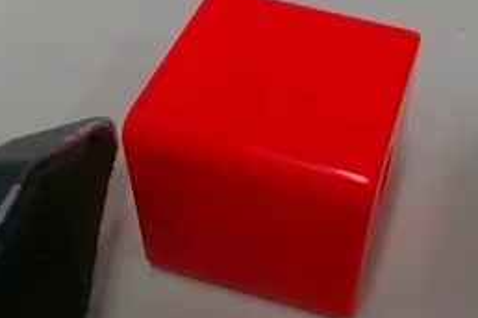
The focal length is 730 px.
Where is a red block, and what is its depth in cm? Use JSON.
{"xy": [275, 148], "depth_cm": 8.3}
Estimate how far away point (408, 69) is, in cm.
9.2
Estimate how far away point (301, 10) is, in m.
0.098
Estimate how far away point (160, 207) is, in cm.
9.1
